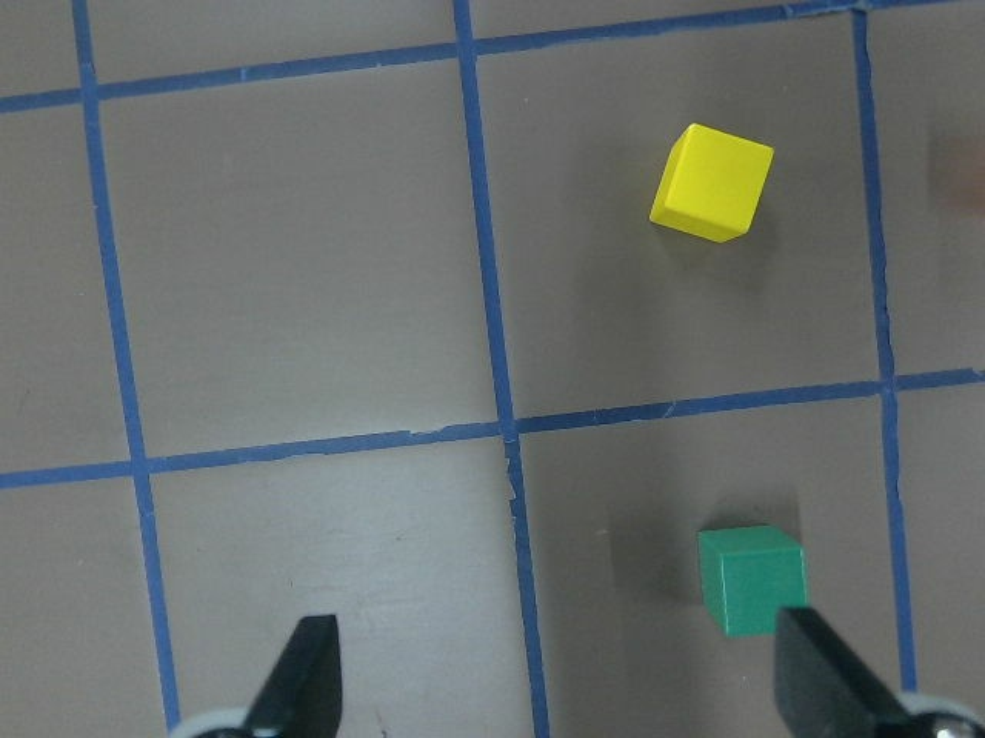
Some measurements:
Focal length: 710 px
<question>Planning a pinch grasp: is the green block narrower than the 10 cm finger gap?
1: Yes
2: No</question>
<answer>1: Yes</answer>
